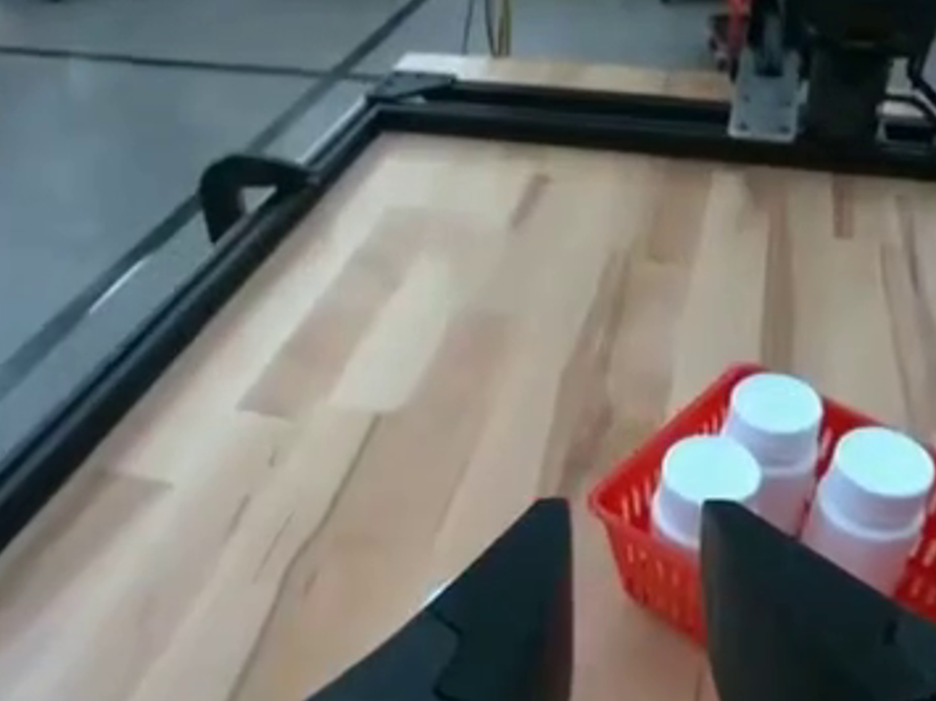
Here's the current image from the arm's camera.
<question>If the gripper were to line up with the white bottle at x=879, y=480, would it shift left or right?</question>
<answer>Right</answer>
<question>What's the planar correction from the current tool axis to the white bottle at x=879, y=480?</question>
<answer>10.2 cm to the right and 7.9 cm down</answer>
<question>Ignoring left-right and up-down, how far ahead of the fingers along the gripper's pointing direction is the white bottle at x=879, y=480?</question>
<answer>17.6 cm</answer>
